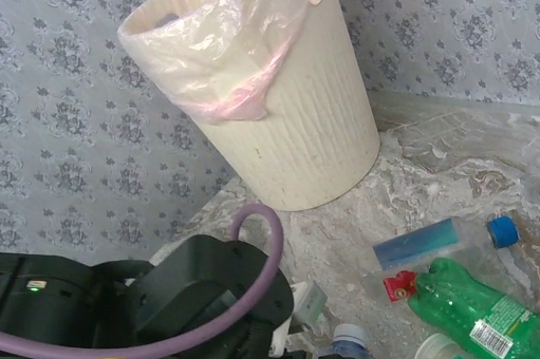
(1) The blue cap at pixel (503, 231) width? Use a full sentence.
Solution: A gripper closing on the blue cap at pixel (503, 231) needs an opening of about 2.5 cm.
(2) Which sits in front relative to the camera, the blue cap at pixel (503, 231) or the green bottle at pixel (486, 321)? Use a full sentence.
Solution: The blue cap at pixel (503, 231) and the green bottle at pixel (486, 321) differ in depth, and the closer of them is the green bottle.
